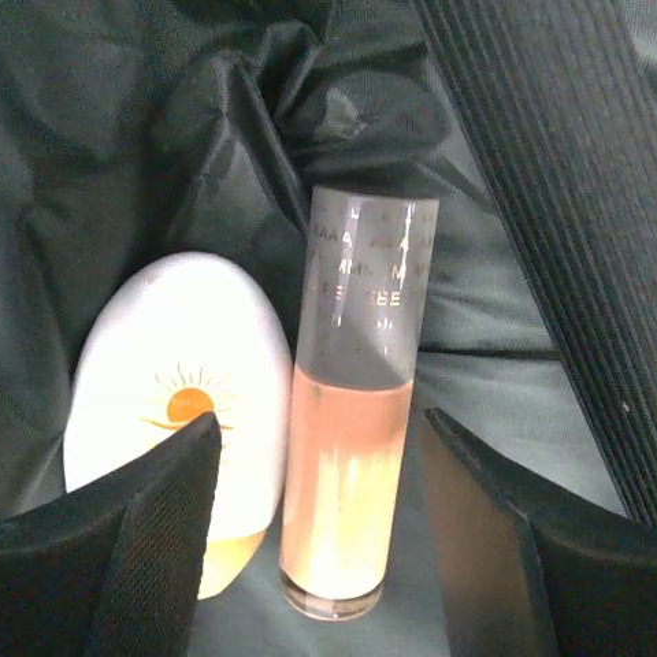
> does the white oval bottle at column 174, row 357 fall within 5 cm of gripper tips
Yes.
